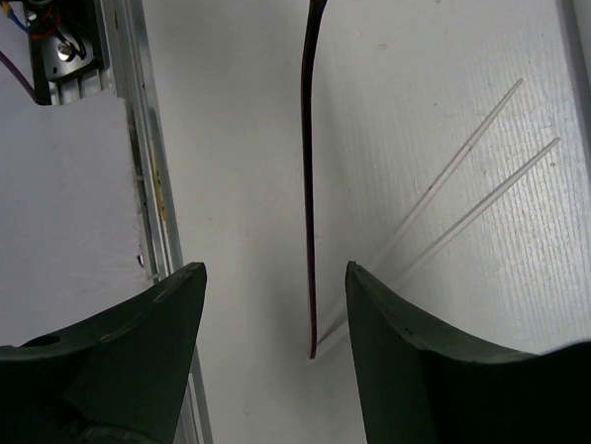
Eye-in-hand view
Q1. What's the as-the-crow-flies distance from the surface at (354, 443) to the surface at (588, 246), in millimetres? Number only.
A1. 214

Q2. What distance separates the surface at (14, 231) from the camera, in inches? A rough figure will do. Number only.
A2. 17

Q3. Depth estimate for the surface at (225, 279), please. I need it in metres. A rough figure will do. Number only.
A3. 0.33

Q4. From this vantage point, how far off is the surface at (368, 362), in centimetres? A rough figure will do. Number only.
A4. 11

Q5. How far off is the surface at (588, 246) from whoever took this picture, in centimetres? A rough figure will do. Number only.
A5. 24

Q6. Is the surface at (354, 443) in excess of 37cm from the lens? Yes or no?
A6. no

